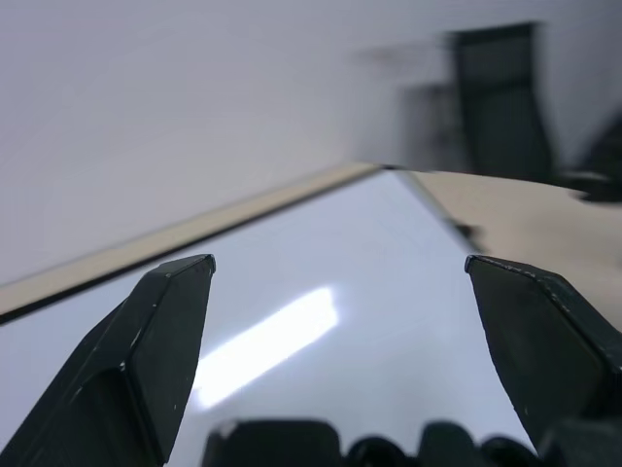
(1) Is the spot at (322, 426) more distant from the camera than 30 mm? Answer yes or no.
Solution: Yes.
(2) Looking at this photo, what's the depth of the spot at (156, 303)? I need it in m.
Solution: 0.068
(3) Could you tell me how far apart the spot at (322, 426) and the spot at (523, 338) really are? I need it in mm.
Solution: 47
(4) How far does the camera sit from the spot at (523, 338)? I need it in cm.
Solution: 7.9
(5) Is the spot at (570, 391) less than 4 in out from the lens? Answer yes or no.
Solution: Yes.
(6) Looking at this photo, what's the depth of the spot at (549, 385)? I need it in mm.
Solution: 71
